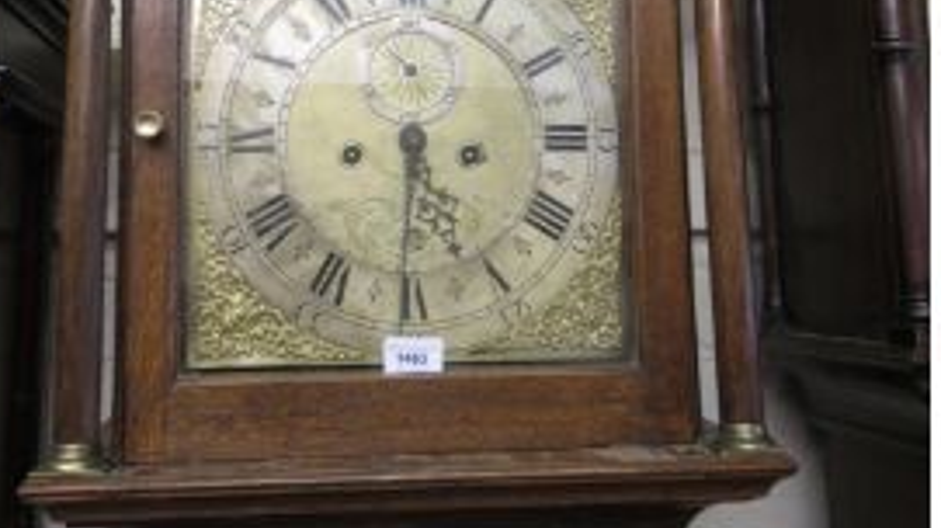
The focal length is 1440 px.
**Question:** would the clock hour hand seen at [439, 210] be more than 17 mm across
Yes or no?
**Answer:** Yes.

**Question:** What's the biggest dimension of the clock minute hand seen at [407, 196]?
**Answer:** 135 mm.

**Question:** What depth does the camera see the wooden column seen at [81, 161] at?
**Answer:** 928 mm.

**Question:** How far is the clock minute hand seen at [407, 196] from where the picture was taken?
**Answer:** 975 mm.

